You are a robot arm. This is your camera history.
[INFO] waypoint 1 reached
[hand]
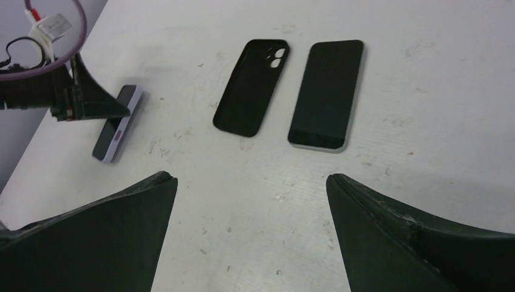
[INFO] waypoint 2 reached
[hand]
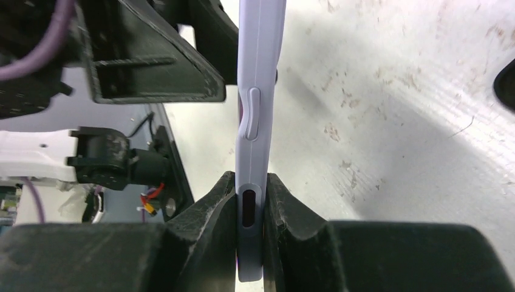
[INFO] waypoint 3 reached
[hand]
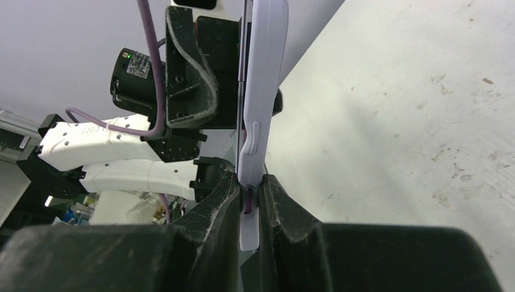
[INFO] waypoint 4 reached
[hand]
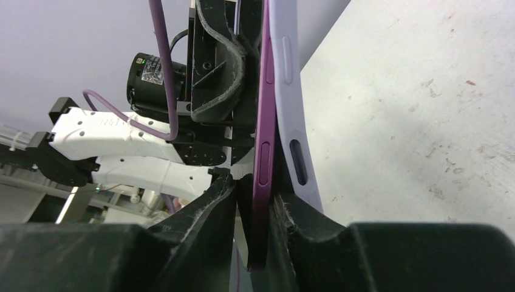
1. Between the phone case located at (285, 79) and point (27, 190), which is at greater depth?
point (27, 190)
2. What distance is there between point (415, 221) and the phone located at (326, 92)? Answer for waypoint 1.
approx. 261 mm
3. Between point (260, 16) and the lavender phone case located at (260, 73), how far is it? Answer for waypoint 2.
approx. 18 mm
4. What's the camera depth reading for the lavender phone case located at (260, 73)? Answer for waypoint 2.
approx. 90 mm
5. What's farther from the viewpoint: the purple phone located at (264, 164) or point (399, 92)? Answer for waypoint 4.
point (399, 92)
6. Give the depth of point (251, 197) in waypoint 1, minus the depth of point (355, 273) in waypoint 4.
292 mm
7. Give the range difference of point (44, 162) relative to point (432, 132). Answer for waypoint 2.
approx. 171 mm
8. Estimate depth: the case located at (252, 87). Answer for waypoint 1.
approx. 382 mm
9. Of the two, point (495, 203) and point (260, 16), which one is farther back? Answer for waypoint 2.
point (495, 203)
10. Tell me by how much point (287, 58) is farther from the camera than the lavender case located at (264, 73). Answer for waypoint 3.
approx. 591 mm
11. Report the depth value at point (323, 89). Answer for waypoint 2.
approx. 265 mm
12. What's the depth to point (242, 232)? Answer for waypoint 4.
approx. 123 mm
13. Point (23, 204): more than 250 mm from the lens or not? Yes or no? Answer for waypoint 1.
yes
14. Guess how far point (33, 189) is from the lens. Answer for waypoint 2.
approx. 2535 mm
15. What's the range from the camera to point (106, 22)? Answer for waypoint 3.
approx. 565 mm
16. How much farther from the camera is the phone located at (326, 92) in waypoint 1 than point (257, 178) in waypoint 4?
219 mm
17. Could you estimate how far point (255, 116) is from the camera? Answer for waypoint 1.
approx. 360 mm
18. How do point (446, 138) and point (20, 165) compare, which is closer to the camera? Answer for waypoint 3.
point (446, 138)
